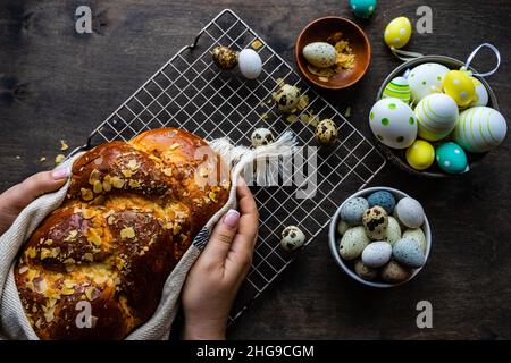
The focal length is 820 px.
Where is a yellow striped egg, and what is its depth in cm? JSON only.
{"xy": [480, 129], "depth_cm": 88.9}
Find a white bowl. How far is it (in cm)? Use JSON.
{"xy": [335, 238], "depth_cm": 92.1}
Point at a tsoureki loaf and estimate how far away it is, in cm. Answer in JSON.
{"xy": [119, 233], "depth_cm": 82.7}
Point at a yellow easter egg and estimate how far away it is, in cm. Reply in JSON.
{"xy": [459, 87], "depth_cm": 88.9}
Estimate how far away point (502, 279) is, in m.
0.966
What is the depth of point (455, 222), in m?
0.973
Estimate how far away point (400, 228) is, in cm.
90.3
